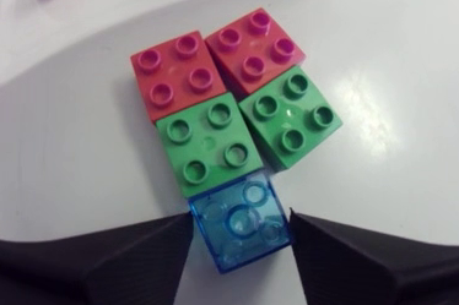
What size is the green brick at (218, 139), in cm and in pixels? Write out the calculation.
Physical size ≈ 3.1 cm
Edges: (170, 160), (247, 128)
Size in the image = √((247 - 170)² + (160 - 128)²) = 83 px
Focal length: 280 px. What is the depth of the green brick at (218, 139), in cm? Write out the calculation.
Distance from the camera = focal length · physical size / size in the image = 280 · 3.1 / 83 = 10.5 cm
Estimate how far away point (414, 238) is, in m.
0.12
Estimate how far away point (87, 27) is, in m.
0.13
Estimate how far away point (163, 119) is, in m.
0.10
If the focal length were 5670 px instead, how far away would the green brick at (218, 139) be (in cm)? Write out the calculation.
Distance from the camera = focal length · physical size / size in the image = 5670 · 3.1 / 83 = 211.8 cm
